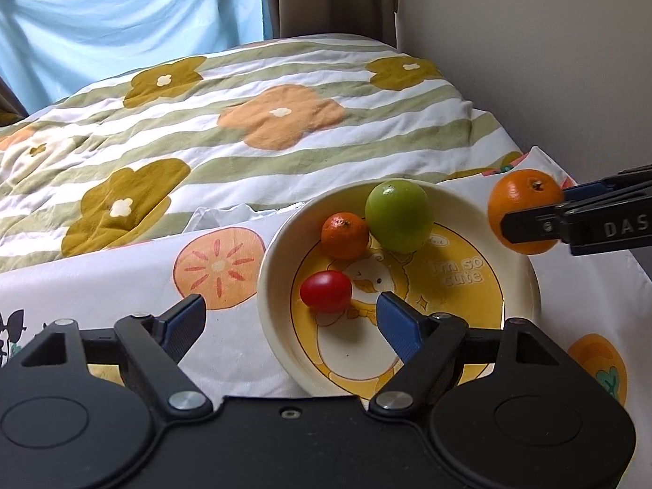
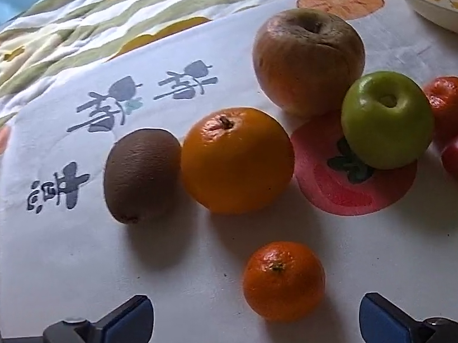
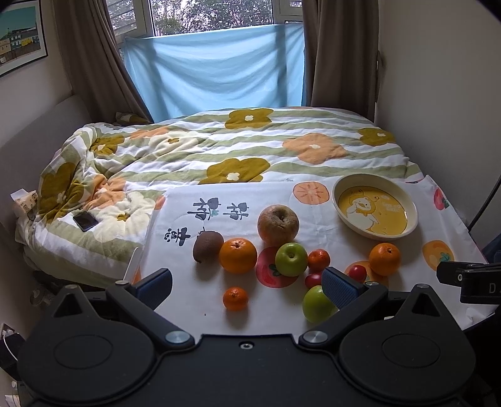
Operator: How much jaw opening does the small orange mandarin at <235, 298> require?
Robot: 38mm
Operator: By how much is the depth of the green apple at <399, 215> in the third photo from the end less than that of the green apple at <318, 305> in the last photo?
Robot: 38mm
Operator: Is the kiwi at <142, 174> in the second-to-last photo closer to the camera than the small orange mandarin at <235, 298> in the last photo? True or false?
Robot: true
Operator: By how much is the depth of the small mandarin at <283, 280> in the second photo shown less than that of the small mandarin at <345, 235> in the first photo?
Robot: 81mm
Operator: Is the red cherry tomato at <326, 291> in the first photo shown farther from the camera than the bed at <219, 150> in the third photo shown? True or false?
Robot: false
